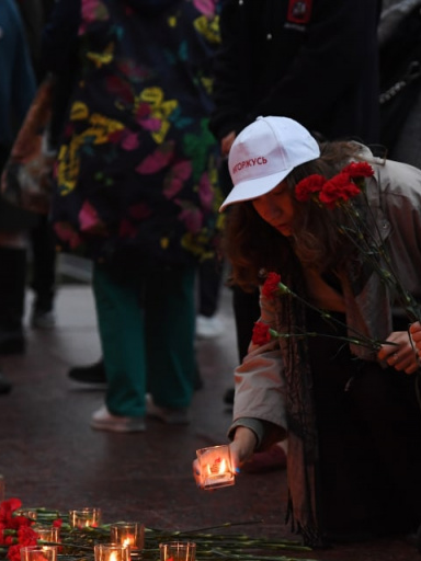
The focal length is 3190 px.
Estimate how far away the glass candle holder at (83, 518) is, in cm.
830.5
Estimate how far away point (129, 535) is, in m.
7.887
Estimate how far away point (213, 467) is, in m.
7.414
